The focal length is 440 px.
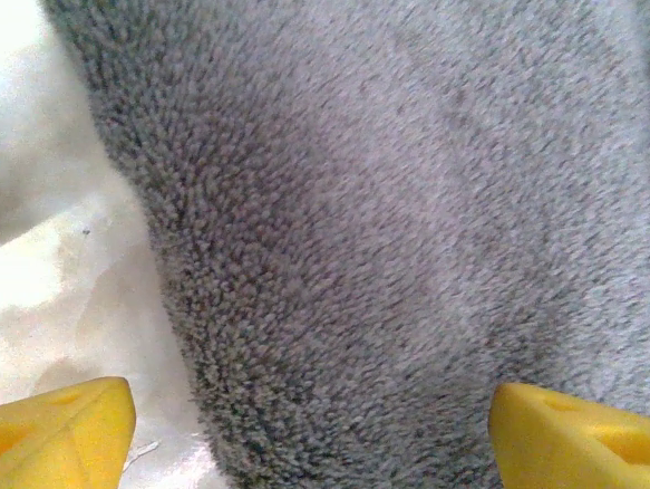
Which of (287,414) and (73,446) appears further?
(287,414)

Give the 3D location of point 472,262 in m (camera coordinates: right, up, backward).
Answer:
(0.046, -0.006, -0.139)

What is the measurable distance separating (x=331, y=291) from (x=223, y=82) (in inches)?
2.39

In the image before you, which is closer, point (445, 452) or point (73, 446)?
point (73, 446)

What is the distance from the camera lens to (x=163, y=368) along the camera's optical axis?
11.3 centimetres

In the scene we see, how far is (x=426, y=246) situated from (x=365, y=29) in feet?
0.214

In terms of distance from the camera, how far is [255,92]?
0.364 feet

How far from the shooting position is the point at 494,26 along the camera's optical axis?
14.0 centimetres

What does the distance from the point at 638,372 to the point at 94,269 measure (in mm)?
176

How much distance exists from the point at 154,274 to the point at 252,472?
5.8 cm

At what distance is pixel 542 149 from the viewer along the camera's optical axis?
5.85 inches

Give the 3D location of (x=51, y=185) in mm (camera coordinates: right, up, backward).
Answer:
(-64, 14, -100)

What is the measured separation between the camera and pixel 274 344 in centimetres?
11.4

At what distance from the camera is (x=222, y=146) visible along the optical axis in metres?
0.107

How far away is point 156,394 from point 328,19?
11.1 centimetres

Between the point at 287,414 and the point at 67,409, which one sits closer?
the point at 67,409

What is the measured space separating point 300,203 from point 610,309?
0.376 ft

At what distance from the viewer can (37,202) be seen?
9.9cm

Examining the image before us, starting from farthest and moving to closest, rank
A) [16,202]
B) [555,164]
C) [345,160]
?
[555,164] > [345,160] > [16,202]

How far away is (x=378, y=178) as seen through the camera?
0.126 m

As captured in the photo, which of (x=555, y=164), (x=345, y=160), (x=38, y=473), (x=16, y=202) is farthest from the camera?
(x=555, y=164)

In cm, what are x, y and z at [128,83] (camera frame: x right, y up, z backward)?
(-4.6, 3.8, -10.0)

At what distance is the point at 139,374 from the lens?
111mm
